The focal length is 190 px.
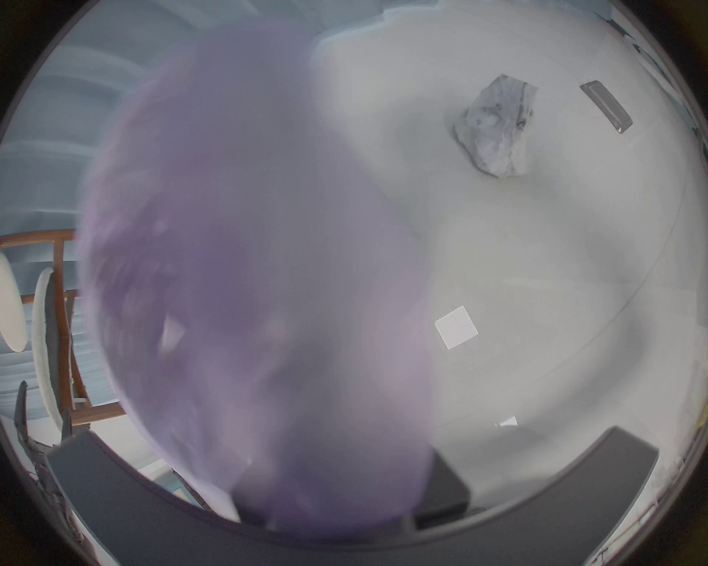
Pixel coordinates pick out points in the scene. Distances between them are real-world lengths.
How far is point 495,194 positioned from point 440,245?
0.278 feet

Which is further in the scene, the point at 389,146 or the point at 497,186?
the point at 389,146

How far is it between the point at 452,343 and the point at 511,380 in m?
0.097

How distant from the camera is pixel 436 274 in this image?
179mm

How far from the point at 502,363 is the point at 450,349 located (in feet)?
0.215

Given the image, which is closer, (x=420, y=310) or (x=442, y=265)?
(x=442, y=265)

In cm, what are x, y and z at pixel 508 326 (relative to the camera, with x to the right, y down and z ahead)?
(16.2, 4.5, 16.2)

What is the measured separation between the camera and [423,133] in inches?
7.34

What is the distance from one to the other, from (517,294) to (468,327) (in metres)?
0.062

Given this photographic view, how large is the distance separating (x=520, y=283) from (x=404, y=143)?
20.4 cm

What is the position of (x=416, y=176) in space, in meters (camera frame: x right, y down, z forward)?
(0.070, -0.118, 0.187)

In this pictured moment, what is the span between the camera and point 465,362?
179mm

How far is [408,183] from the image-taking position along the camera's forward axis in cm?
18.9

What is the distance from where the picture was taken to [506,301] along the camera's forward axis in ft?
0.530

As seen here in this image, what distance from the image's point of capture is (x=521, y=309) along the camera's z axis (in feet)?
0.515

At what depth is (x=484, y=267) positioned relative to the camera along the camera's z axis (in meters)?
0.167

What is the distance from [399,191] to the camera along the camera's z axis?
0.623 feet

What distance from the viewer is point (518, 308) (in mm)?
158

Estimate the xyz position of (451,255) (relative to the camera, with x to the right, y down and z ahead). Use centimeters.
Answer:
(9.9, -2.8, 17.7)

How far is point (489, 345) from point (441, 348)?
5.3cm

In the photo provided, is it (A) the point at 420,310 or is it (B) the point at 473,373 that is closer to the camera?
(B) the point at 473,373
